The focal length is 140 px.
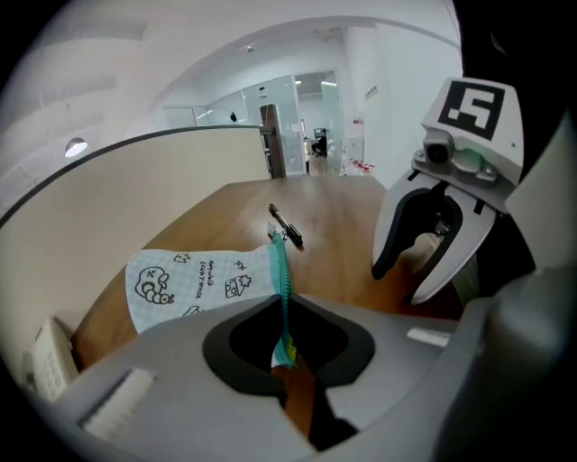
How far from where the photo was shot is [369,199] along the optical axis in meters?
0.28

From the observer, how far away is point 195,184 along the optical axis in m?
0.42

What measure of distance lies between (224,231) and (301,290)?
0.19 metres

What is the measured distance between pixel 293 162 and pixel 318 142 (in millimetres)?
1168

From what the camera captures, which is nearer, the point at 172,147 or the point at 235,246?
the point at 235,246

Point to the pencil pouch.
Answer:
(194, 282)

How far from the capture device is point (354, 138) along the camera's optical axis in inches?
78.81

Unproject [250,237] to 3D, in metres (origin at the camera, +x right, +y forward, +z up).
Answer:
(-0.063, 0.228, -0.016)

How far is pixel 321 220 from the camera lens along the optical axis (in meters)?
0.24

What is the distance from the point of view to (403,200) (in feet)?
0.33

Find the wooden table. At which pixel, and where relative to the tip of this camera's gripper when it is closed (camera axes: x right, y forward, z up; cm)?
[337, 244], offset (6.6, 7.9, 3.1)

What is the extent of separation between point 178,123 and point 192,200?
3.84 metres

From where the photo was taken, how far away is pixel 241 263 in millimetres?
153

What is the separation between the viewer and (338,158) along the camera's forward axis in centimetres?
299.0

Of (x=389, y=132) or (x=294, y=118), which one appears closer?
(x=389, y=132)

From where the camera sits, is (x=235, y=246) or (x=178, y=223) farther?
(x=178, y=223)

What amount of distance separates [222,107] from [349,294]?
459.2cm

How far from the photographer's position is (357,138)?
1.97 m

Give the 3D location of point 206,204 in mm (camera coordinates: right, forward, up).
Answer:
(-263, 403, 79)
